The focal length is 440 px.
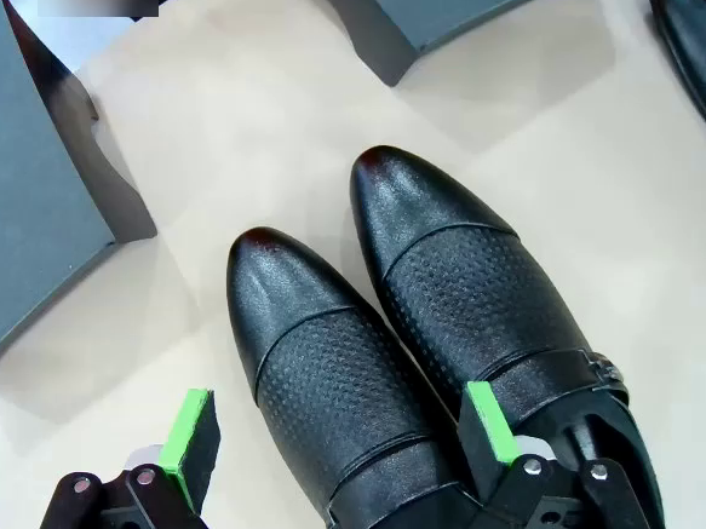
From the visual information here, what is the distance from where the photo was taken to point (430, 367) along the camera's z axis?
7.66 inches

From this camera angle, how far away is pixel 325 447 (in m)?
0.180

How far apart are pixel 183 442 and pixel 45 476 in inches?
10.49

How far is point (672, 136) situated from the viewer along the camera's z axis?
254mm

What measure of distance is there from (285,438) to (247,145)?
181mm

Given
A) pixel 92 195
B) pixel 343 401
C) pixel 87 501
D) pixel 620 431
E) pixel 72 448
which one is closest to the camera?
pixel 87 501

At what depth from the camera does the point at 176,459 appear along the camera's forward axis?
9.7cm

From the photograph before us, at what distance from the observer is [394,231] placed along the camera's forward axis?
0.707 ft

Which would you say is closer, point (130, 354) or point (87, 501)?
point (87, 501)

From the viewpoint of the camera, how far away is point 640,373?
0.234 metres

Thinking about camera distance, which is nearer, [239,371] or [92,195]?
[92,195]

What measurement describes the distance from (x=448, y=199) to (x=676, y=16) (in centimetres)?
26.4

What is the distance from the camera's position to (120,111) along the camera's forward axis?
287 millimetres

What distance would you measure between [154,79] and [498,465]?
1.075 ft

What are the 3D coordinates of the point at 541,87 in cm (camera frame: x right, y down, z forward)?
(13.0, -12.1, 26.6)

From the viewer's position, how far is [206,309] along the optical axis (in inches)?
10.23

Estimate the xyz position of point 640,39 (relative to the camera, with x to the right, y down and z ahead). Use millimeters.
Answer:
(232, -182, 267)

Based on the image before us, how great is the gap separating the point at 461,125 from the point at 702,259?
198 mm

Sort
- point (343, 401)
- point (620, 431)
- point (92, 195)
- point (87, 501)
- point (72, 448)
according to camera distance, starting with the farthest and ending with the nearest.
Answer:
point (72, 448), point (92, 195), point (343, 401), point (620, 431), point (87, 501)

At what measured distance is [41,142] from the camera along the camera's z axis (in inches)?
7.83

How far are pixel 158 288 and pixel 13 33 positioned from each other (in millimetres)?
202

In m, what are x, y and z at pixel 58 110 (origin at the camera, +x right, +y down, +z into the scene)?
(-0.182, -0.097, 0.218)
